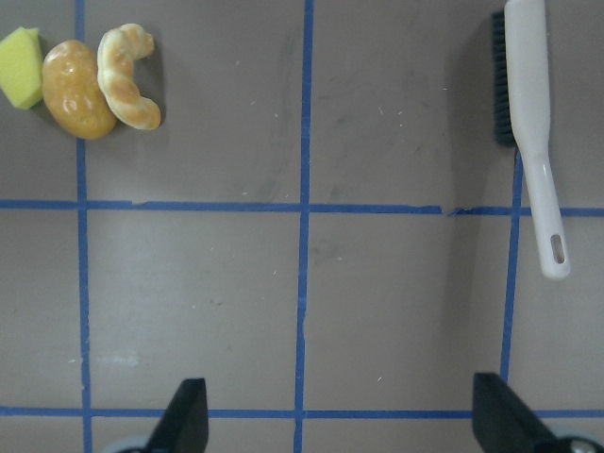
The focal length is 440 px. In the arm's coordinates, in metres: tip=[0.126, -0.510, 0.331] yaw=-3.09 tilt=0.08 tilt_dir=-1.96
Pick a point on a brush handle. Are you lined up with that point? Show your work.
Brush handle: pixel (550, 236)
Going straight down, the gripper lands at: (308, 269)
Offset right in the image ~ 0.226 m
Offset up in the image ~ 0.035 m
Image right, in the arm's axes = (cos(yaw), sin(yaw)) = (cos(-3.09), sin(-3.09)) = (-0.999, -0.052)
Image up, in the arm's axes = (-sin(yaw), cos(yaw)) = (0.052, -0.999)
Move = offset right * image right + offset up * image up = 0.226 * (-0.999, -0.052) + 0.035 * (0.052, -0.999) = (-0.224, -0.047) m
Target = tip + move = (0.126, -0.510) + (-0.224, -0.047) = (-0.098, -0.557) m
Distance to move = sqrt((-0.224)**2 + (-0.047)**2) = 0.229 m
Lined up (within 0.02 m)? 0.229 >= 0.02, so no
